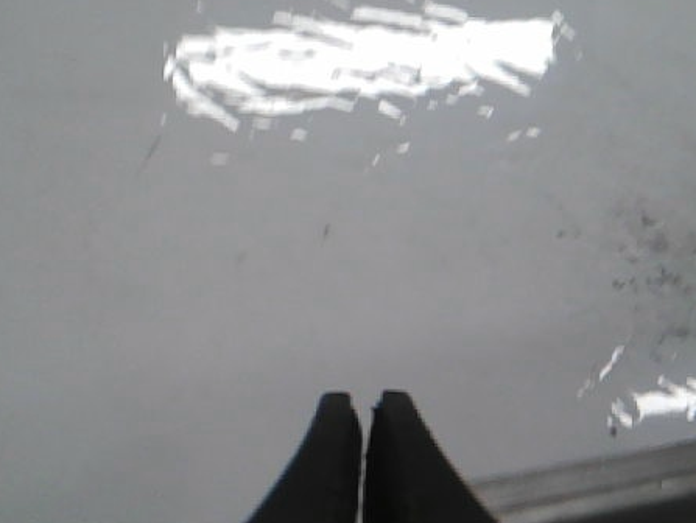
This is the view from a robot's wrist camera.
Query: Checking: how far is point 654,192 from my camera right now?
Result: It's 11.7 inches away.
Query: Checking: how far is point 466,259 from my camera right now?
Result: It's 10.6 inches away.
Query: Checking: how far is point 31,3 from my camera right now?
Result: It's 10.0 inches away.
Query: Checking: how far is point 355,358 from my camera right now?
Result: It's 9.9 inches away.
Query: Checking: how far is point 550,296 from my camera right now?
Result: It's 10.8 inches away.
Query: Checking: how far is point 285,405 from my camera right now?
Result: It's 9.5 inches away.
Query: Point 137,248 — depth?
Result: The depth is 9.6 inches.
